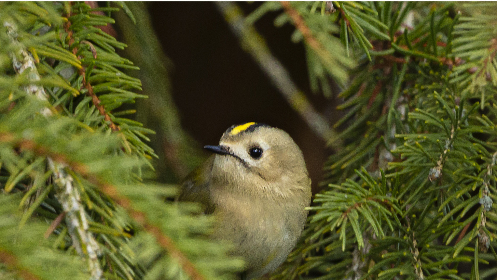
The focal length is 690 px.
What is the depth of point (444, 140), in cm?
23.6
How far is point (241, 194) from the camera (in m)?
0.29
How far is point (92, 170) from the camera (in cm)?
17.6
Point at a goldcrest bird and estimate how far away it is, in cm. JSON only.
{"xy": [254, 194], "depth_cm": 28.7}
